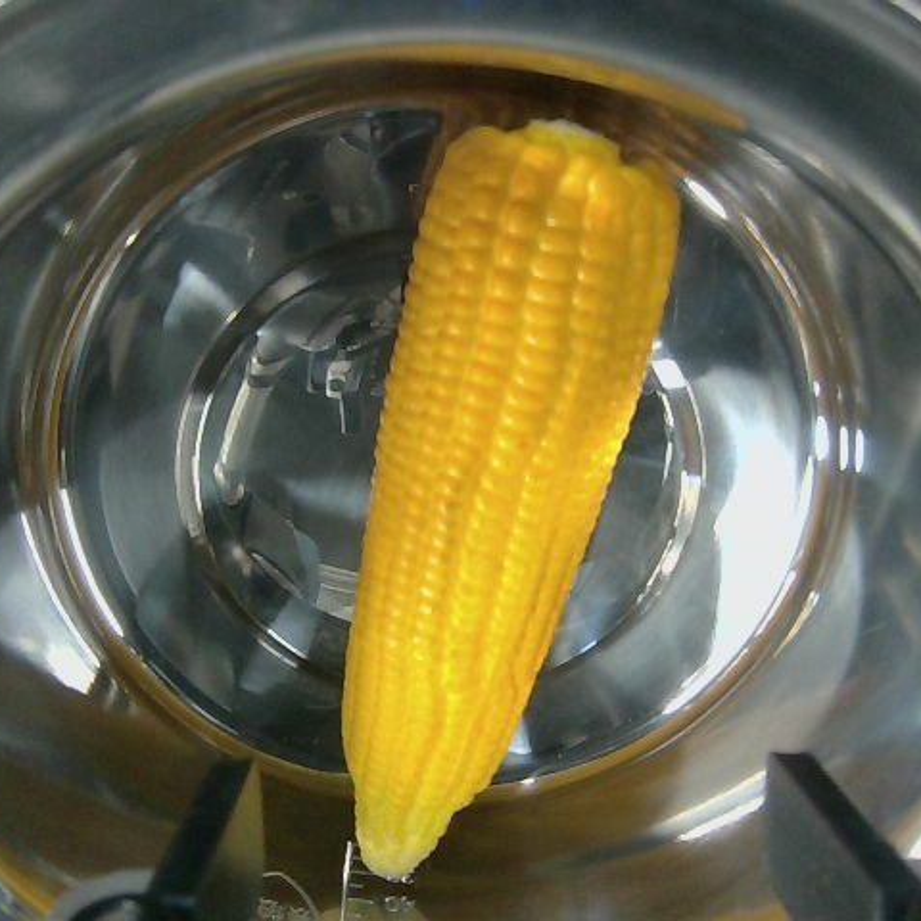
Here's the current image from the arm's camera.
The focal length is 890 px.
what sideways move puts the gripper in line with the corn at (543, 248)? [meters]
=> 0.006 meters to the right.
